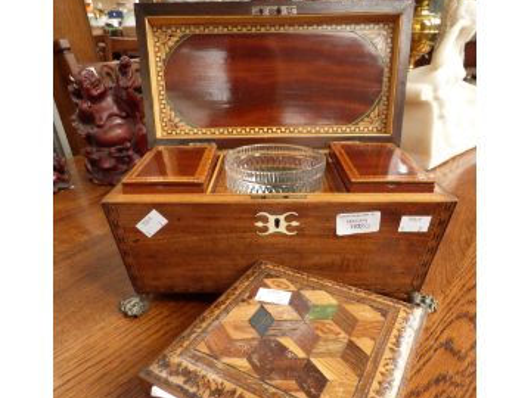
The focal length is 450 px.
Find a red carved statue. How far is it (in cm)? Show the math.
Location: (109, 121)
Edges: (114, 183), (120, 61)
Apparent size = √((120 - 114)² + (183 - 61)²) = 122 px
Physical size ≈ 17.0 cm
Depth = focal length × physical size / apparent size = 450 × 17.0 / 122 = 62.7 cm
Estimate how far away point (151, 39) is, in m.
0.497
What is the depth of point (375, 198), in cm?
40.5
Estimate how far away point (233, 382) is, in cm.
31.0
